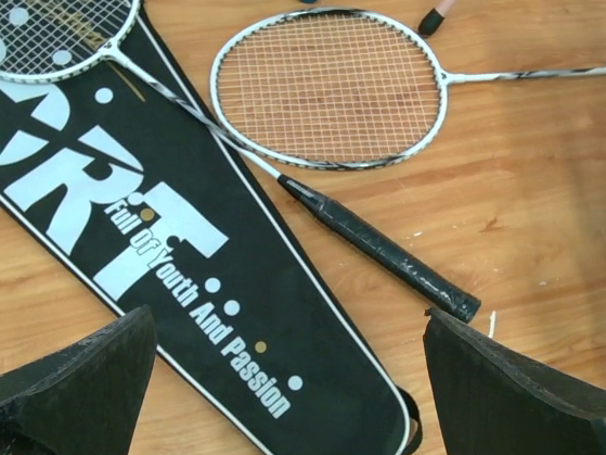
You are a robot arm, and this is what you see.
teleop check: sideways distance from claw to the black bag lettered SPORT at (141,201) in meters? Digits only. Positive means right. -0.132
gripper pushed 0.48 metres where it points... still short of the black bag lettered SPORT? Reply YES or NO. NO
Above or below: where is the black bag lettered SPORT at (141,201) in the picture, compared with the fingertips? above
